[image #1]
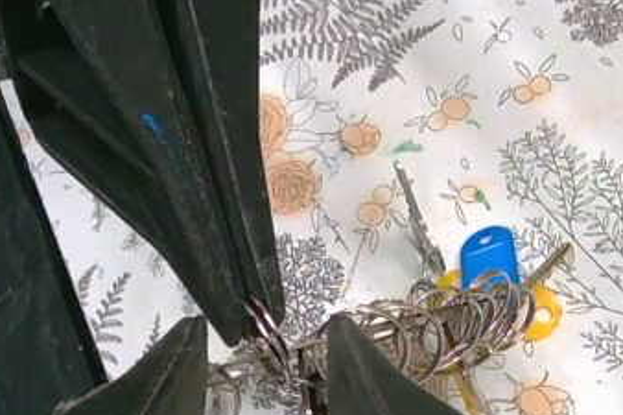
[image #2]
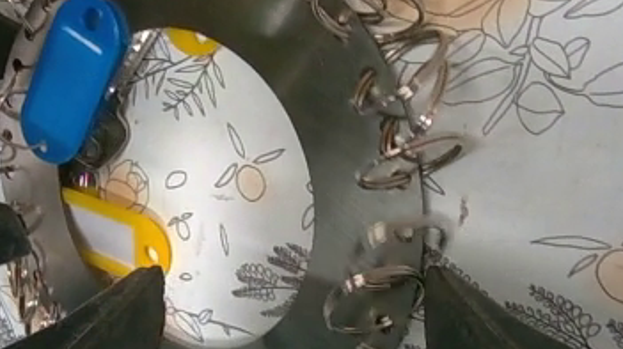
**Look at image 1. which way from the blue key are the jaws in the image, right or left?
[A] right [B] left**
B

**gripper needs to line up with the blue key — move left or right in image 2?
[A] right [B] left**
B

